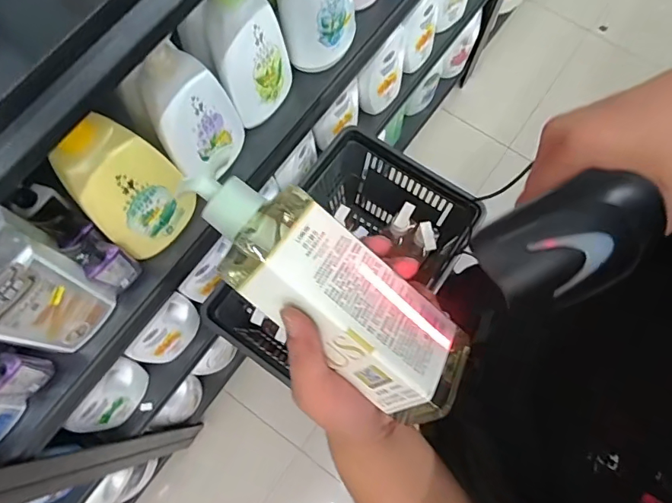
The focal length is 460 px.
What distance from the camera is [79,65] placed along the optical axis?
31.4 centimetres

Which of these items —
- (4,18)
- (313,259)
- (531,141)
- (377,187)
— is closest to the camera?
(313,259)

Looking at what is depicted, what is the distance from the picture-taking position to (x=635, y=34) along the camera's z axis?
205.7cm

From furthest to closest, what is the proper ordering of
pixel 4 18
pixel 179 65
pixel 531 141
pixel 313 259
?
pixel 531 141 > pixel 179 65 > pixel 4 18 > pixel 313 259

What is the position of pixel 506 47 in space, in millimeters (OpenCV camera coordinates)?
(641, -768, 1774)

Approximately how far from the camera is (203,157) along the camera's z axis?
1.914ft

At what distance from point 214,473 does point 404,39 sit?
4.644 feet

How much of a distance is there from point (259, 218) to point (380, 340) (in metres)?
0.109

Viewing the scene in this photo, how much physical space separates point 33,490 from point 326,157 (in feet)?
2.344

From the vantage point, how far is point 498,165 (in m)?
1.643

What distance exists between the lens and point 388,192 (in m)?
0.987

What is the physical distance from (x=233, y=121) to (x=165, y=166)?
0.114 meters

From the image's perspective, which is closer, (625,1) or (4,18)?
(4,18)

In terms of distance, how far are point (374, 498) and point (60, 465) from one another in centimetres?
58.1

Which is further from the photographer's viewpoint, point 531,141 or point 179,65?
point 531,141

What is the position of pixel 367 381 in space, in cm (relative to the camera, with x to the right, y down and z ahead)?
(2.0, 8.4, 30.0)

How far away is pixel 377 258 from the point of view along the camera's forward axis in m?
0.315

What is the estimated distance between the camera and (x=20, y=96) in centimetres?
28.9

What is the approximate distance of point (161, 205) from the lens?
545 millimetres

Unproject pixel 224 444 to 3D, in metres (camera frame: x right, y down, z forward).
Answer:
(-0.382, 0.659, 1.564)

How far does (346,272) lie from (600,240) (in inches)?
5.63

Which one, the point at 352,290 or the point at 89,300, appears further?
the point at 89,300

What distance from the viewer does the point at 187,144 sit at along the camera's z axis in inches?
21.84
